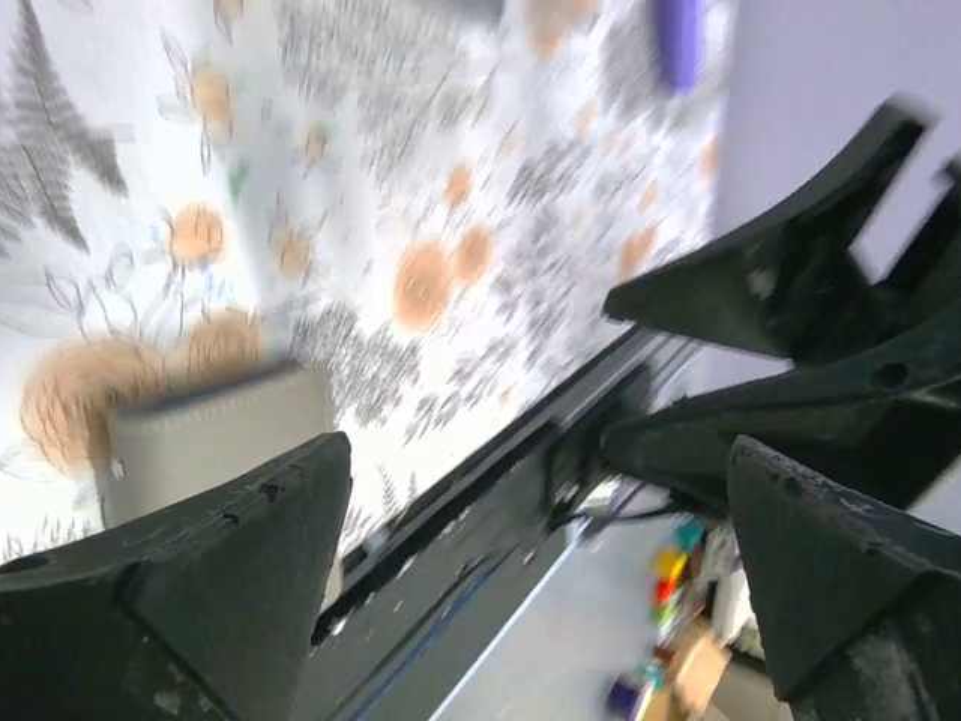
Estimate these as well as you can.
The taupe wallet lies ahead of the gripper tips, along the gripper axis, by 0.035 m.
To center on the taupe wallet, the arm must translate left.
